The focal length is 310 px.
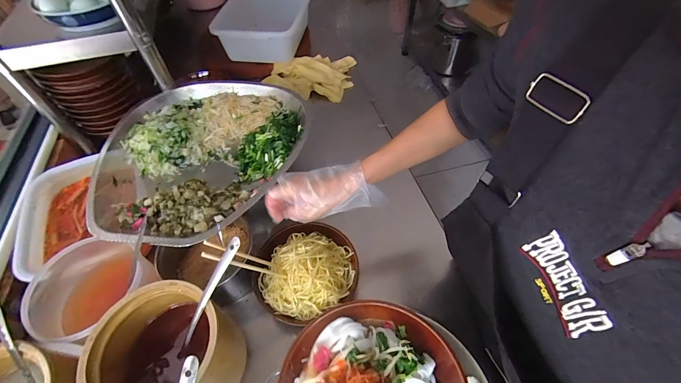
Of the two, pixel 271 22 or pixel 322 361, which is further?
pixel 271 22

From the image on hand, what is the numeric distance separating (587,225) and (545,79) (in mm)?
95

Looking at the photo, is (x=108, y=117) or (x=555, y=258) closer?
(x=555, y=258)

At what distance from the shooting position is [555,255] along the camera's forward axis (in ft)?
0.726

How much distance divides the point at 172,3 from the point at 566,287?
5.376ft

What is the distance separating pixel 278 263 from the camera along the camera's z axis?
525mm

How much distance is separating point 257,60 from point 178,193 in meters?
0.667

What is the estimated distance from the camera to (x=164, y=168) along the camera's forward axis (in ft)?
2.080

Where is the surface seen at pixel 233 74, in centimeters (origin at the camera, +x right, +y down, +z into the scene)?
(-35.0, -38.3, 101.1)

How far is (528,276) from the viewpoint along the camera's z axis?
24.2 cm

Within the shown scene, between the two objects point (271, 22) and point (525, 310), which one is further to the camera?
point (271, 22)

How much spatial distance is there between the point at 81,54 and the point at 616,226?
0.841 m

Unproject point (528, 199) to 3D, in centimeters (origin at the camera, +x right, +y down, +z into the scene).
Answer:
(14.2, 0.6, 23.3)

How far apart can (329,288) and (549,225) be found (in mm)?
360

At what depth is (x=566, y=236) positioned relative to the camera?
207 mm

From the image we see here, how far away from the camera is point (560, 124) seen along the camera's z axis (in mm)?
199

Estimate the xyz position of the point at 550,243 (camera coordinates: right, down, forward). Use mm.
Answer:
(151, 37, 223)

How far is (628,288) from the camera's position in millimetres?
173

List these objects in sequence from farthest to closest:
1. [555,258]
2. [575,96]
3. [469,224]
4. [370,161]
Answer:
[370,161] > [469,224] > [555,258] > [575,96]

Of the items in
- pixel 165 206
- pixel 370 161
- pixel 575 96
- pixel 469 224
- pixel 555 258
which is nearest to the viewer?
pixel 575 96

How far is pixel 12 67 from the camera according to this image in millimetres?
612

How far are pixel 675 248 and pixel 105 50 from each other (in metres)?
0.839

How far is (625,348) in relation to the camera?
18.1 centimetres
